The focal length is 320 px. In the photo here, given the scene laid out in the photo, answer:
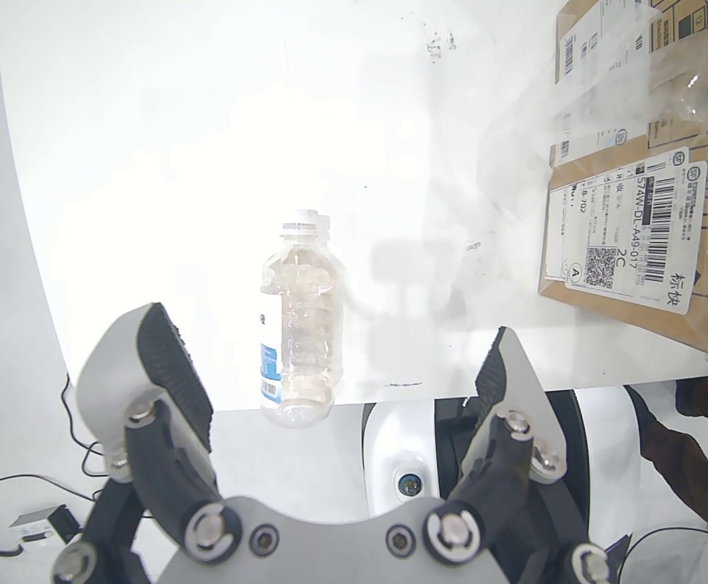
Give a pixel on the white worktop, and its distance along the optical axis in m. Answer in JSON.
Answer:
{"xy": [200, 124], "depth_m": 0.286}

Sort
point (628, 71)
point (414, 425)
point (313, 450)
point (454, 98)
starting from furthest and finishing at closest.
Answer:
point (313, 450) → point (414, 425) → point (454, 98) → point (628, 71)

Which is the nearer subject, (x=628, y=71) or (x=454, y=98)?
(x=628, y=71)

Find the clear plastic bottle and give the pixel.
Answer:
(300, 320)

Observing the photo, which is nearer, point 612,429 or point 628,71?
point 628,71

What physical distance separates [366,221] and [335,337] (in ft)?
0.36

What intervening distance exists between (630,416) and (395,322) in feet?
2.13

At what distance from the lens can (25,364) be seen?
0.98m

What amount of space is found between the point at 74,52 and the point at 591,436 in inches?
37.43

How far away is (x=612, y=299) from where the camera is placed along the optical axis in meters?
0.21

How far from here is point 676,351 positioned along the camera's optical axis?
30.7 cm

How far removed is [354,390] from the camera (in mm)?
316

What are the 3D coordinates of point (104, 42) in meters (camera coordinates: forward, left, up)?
(0.278, 0.229, 0.232)

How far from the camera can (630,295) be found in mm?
196

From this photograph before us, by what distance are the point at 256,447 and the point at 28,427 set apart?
860 millimetres

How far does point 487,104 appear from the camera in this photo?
0.926 feet

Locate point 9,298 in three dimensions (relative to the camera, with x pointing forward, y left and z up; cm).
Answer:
(95.7, 116.0, -1.6)

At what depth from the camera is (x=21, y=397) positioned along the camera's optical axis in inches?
39.05

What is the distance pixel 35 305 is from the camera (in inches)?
37.75
